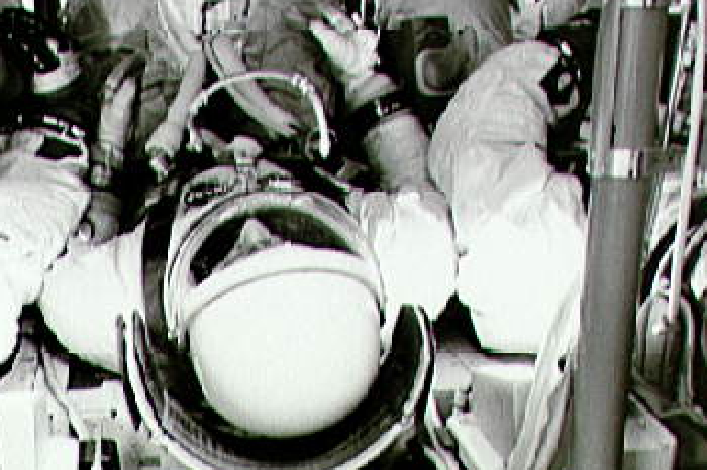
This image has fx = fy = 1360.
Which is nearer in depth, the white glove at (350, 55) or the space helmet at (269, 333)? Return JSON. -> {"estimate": "space helmet"}
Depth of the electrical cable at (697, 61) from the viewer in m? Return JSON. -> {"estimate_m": 1.46}
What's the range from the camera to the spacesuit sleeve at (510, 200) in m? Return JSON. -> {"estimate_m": 1.68}
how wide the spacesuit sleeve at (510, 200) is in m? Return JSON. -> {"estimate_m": 0.16}
